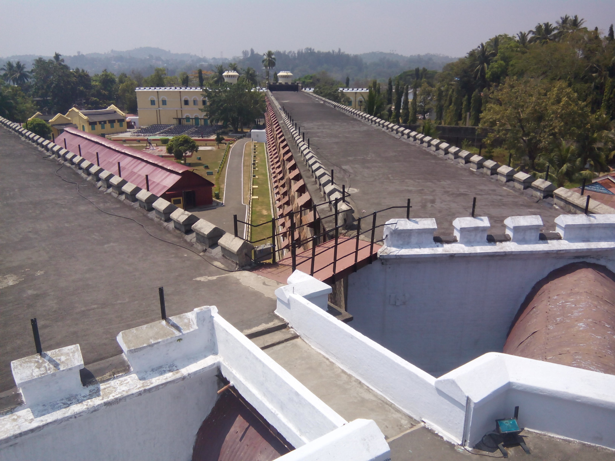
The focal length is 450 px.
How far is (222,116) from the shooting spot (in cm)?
7400

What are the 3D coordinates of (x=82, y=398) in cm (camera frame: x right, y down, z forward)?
(-254, 190, 505)

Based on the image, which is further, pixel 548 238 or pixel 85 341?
pixel 548 238

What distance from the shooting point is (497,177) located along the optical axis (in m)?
14.3

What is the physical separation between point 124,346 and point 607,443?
515 cm

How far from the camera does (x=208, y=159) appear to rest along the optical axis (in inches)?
2188

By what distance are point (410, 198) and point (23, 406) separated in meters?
9.80

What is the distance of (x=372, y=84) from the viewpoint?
66.2m

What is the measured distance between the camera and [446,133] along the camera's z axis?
4219 centimetres

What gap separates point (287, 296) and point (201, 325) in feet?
4.40

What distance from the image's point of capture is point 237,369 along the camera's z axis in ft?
18.3

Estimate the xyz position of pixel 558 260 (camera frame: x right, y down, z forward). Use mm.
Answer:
(5045, 609, 8977)

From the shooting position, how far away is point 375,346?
204 inches

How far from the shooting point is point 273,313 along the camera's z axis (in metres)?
7.06

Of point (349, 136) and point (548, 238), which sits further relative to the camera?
point (349, 136)

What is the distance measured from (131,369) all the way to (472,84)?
56329 millimetres

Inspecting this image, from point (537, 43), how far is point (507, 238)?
45.3 m

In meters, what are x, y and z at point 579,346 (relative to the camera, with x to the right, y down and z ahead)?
(3.91, 1.67, 6.43)

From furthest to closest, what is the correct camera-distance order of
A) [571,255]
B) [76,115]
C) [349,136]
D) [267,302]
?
[76,115]
[349,136]
[571,255]
[267,302]

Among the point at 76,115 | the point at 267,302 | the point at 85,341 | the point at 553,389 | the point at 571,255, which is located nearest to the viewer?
the point at 553,389

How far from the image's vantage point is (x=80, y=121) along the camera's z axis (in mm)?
79438

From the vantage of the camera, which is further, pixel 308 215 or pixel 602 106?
pixel 602 106

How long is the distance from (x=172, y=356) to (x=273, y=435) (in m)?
1.63
